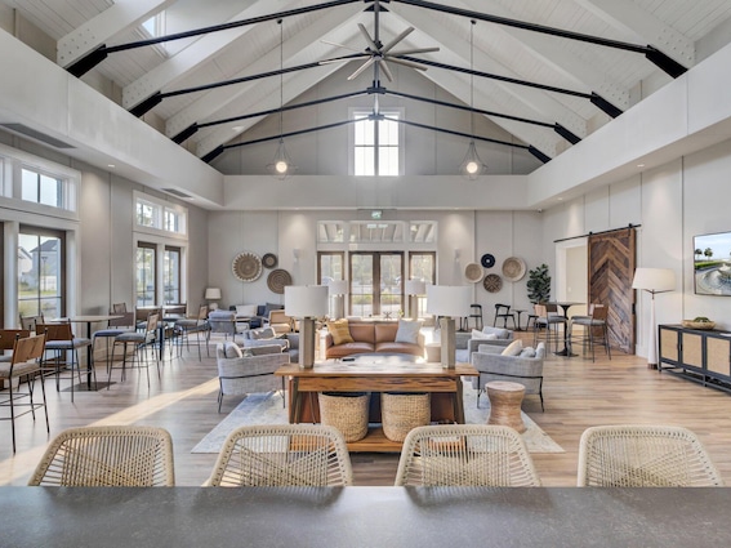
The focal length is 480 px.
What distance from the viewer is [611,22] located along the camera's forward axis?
6203 mm

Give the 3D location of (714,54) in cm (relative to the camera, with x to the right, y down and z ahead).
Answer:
(407, -255, 544)

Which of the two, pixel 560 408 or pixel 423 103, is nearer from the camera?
pixel 560 408

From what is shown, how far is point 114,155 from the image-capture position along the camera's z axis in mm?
7291

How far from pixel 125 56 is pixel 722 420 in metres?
9.31

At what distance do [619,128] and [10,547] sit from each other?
8.80 m

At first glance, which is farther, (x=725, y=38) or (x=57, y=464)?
(x=725, y=38)

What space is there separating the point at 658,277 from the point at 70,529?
7810 mm

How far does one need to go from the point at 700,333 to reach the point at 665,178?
2.79 meters

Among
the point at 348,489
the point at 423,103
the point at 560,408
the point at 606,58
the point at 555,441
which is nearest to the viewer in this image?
the point at 348,489

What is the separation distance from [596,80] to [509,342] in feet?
16.5

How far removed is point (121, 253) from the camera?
895 cm

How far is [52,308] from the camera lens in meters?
7.40

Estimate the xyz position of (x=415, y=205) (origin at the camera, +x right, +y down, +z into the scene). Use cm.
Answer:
(133, -179, 1246)

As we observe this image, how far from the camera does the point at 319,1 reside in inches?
369

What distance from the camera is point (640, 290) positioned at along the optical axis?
859cm

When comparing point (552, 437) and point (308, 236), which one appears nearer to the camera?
point (552, 437)

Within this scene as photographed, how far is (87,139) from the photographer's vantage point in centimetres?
657

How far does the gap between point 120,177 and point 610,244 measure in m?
9.53

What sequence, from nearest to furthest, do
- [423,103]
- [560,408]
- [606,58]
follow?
[560,408] → [606,58] → [423,103]

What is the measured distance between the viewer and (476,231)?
42.8 ft

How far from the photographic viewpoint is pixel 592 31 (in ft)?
24.4

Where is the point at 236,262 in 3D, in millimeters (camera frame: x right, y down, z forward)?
(-3517, -315, 13087)
